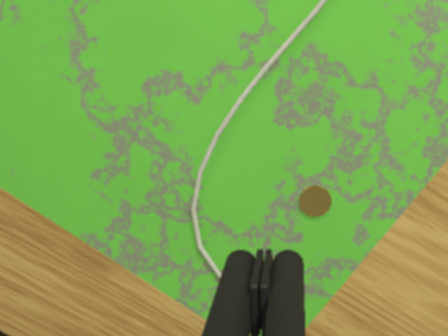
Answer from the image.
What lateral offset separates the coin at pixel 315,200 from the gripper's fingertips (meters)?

Right by 0.024 meters

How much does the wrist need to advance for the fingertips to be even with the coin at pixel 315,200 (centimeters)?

24.1 centimeters

